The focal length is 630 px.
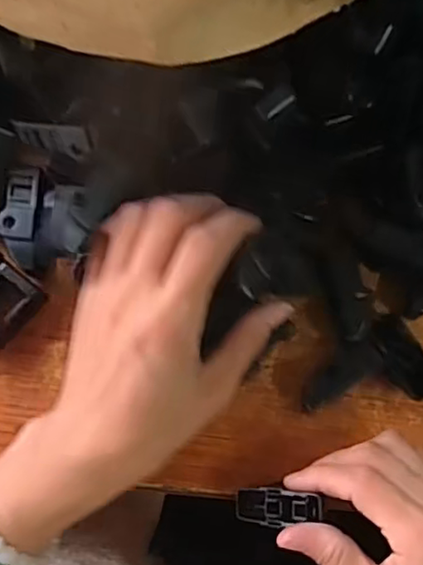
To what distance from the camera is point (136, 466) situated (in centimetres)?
27.6

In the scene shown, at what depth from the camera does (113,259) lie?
11.52 inches

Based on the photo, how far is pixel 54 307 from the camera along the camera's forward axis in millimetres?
337

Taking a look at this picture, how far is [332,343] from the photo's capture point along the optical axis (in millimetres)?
324

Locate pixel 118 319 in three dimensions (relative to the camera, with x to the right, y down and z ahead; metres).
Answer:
(-0.037, 0.018, 0.273)

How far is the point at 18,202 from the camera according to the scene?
332 mm

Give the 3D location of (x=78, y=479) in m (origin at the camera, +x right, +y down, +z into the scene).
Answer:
(-0.056, 0.084, 0.268)

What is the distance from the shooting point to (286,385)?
12.70 inches

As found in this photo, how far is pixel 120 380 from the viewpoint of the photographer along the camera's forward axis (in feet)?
0.88

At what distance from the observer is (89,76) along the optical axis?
31.3 centimetres

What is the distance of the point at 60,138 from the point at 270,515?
0.661 ft

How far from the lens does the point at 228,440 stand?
31.2 centimetres

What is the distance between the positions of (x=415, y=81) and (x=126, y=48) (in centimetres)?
13.4

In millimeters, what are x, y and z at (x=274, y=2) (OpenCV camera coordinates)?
(25, -100, 257)
